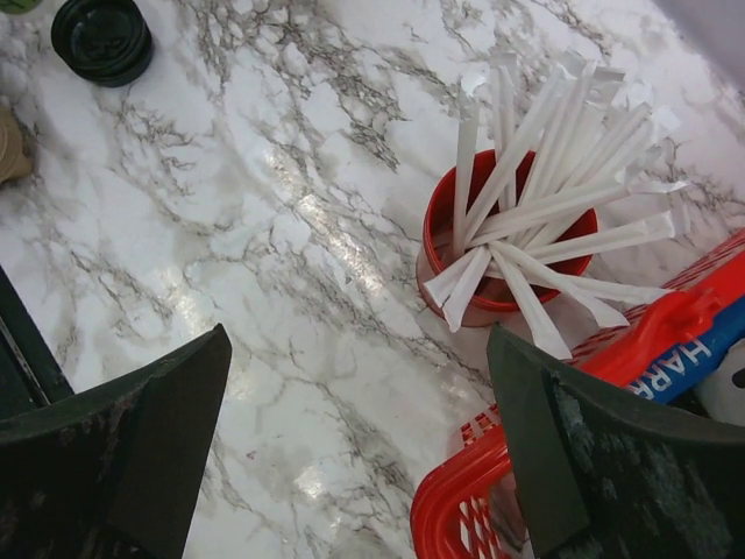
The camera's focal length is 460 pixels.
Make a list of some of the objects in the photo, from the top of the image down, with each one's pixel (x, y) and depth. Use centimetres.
black round lid: [94, 37], 46.6 cm
white wrapped straw: [503, 66], 24.9 cm
white wrapped straw: [469, 108], 25.3 cm
white wrapped straw: [541, 108], 25.9 cm
white wrapped straw: [581, 199], 27.0 cm
white wrapped straw: [673, 223], 23.2 cm
white wrapped straw: [440, 287], 24.8 cm
white wrapped straw: [633, 295], 23.0 cm
white wrapped straw: [454, 309], 23.4 cm
red cup: [482, 310], 33.1 cm
white wrapped straw: [605, 316], 22.3 cm
white wrapped straw: [546, 335], 23.2 cm
blue package: [682, 367], 23.4 cm
red plastic basket: [449, 518], 18.0 cm

